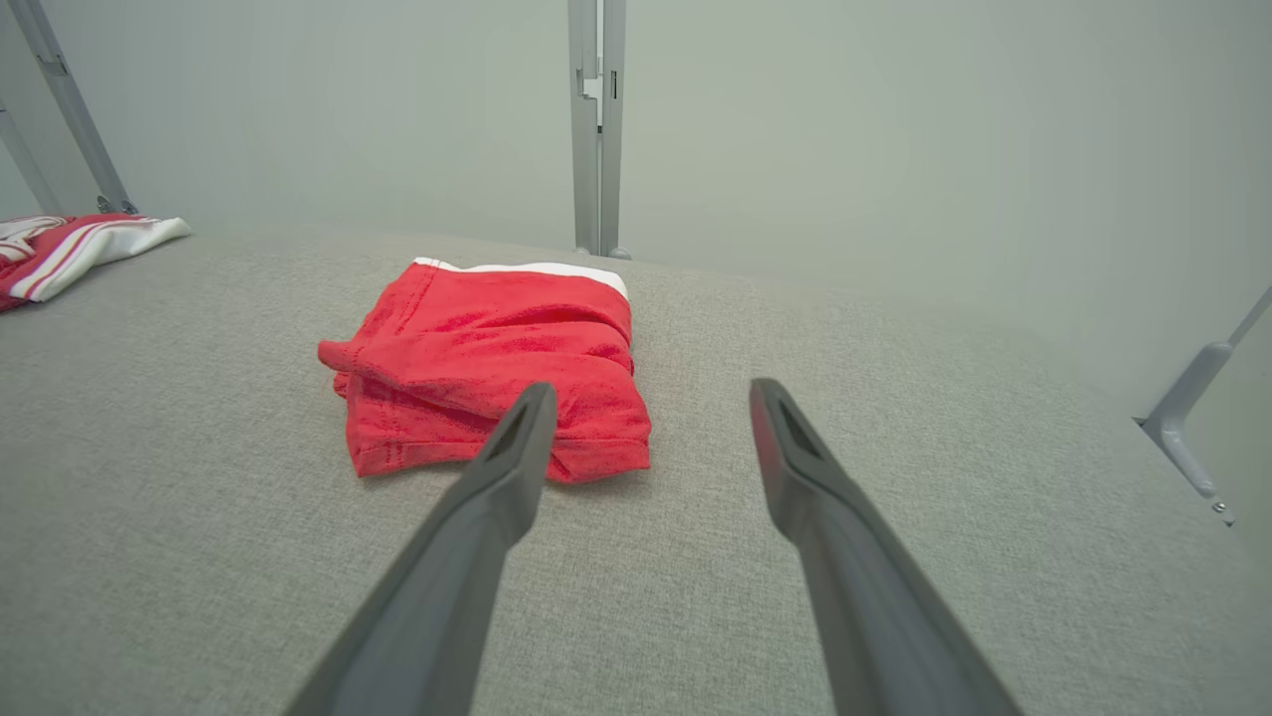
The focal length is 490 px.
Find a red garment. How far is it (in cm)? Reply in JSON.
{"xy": [474, 331], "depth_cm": 27.1}
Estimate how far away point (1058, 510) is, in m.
0.256
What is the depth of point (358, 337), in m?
0.263
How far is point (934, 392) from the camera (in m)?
0.332
